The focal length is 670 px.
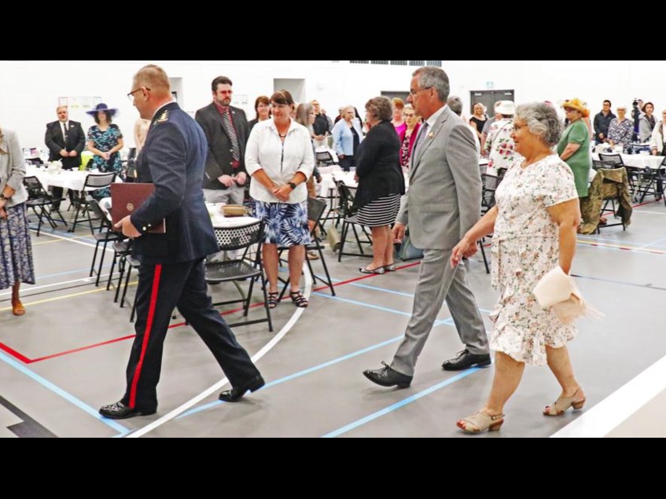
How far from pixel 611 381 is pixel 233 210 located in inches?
110

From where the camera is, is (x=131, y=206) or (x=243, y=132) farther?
(x=243, y=132)

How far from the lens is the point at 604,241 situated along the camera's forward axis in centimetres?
764

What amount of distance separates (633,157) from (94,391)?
9205mm

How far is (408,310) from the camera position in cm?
516

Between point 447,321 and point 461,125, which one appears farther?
point 447,321

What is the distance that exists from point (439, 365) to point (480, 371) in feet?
0.81

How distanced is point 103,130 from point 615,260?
695 cm

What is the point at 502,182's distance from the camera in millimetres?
3002

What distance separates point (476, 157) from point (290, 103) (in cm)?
204

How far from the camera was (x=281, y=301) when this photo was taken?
540 centimetres

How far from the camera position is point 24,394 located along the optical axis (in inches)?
144

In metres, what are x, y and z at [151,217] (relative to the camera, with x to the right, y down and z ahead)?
(-0.81, -0.14, 2.98)

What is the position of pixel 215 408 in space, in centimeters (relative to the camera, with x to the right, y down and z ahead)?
(-60, 82, 345)

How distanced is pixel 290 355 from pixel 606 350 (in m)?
1.97

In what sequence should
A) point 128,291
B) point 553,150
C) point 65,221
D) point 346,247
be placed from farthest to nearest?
point 65,221, point 346,247, point 128,291, point 553,150

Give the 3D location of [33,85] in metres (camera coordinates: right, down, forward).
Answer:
(-5.90, -3.23, 13.13)

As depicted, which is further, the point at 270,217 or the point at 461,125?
the point at 270,217

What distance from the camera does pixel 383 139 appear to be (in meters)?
5.93

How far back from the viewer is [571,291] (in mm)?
2764

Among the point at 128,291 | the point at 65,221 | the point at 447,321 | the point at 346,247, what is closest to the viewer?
the point at 447,321

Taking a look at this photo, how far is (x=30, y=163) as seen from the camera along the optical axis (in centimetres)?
1170

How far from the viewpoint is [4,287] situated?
502 cm
